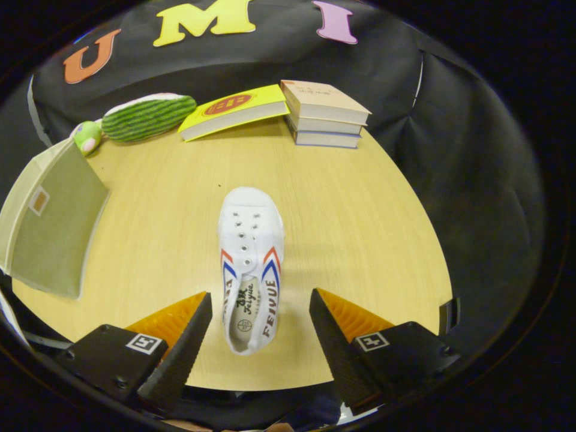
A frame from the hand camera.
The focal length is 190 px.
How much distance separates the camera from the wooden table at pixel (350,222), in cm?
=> 31.8
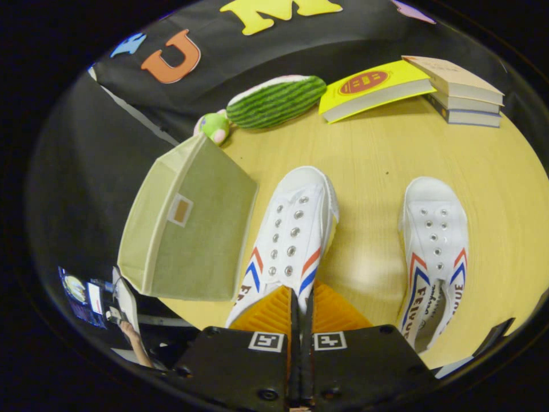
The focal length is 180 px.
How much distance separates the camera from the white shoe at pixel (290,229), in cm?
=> 16.3
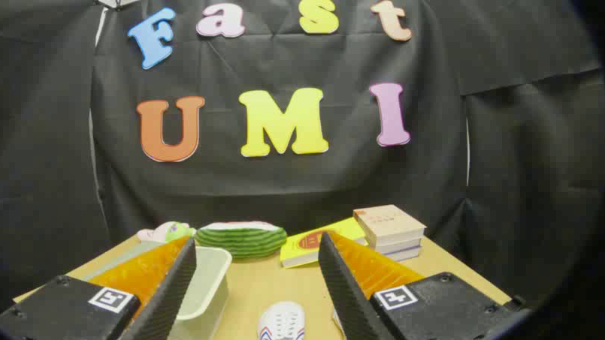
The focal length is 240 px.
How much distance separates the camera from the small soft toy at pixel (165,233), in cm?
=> 71.5
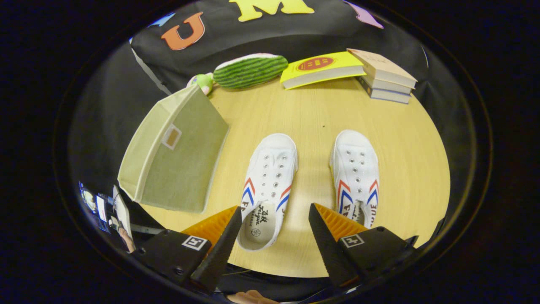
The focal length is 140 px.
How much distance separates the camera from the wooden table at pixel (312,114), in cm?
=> 32.2
